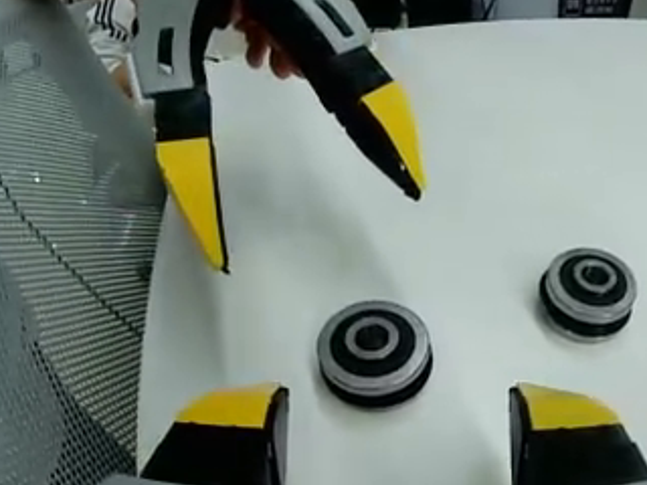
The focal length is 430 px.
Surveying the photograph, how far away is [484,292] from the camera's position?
187 mm

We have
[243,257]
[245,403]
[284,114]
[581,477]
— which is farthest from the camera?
[284,114]

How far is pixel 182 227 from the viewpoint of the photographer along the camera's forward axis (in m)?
0.264

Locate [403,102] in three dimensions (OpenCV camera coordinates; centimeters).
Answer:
(3.3, -5.9, 17.2)

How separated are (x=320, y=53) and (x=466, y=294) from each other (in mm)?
126

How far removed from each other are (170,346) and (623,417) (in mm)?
195

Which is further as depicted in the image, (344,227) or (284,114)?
(284,114)

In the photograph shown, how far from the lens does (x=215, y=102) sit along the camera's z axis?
0.435 m

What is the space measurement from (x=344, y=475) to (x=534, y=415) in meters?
0.076

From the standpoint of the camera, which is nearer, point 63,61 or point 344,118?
point 344,118

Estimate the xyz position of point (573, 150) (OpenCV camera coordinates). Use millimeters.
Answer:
(179, -63, 267)

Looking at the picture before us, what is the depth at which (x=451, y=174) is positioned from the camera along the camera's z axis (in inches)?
10.41

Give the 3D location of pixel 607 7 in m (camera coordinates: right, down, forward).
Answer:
(1.347, -1.117, 1.501)

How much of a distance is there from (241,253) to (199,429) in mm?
151

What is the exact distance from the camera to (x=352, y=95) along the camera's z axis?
0.557ft

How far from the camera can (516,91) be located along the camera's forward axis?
1.173 feet

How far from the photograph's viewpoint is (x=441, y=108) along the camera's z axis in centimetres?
34.6

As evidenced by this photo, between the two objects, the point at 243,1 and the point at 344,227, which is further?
the point at 344,227

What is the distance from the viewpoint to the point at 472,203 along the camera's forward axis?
0.238 meters

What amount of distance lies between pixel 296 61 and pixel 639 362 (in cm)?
20.5

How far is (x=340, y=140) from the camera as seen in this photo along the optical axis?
1.060 feet

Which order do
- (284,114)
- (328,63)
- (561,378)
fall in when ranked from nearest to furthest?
(561,378) < (328,63) < (284,114)

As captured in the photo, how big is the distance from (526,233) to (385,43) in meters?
0.417
